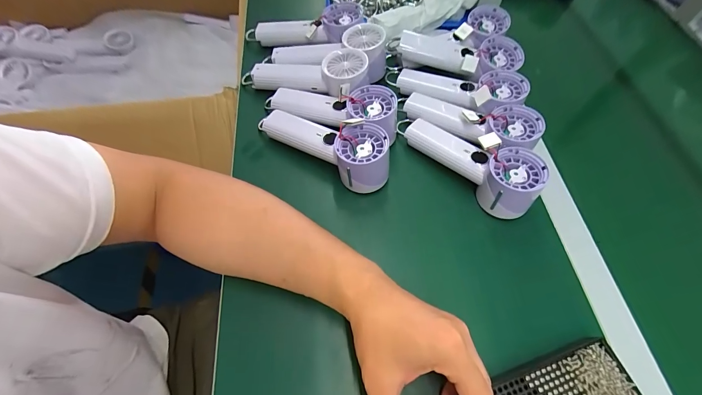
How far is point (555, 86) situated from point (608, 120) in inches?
12.44

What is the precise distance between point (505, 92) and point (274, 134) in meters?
0.31

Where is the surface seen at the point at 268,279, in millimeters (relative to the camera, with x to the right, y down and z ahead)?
(-81, 81, 299)

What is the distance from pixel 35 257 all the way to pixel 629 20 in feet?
3.54

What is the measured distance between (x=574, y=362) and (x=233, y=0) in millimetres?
885

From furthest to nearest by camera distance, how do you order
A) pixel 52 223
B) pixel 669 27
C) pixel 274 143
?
pixel 669 27 → pixel 274 143 → pixel 52 223

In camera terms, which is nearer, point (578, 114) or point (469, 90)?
point (469, 90)

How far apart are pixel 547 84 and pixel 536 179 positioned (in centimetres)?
33.8

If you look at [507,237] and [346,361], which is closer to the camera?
[346,361]

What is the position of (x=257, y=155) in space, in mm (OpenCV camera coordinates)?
(-127, -57, 418)

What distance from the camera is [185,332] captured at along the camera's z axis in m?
0.44

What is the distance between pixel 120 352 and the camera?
308 millimetres

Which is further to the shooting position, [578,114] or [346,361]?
[578,114]

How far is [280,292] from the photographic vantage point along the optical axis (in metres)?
0.33

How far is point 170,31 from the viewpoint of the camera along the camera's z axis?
758 mm

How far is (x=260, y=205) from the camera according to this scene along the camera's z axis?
0.30m

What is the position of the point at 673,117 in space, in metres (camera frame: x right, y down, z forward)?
(0.726, -0.180, 0.688)

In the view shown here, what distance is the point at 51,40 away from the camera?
0.70 meters

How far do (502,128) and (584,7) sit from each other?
0.68 metres

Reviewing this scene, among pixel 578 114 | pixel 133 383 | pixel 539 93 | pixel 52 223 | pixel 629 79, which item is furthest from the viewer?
pixel 578 114

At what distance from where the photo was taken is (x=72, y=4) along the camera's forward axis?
1.12 metres

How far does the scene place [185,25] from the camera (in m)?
0.77

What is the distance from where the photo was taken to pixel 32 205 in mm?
212
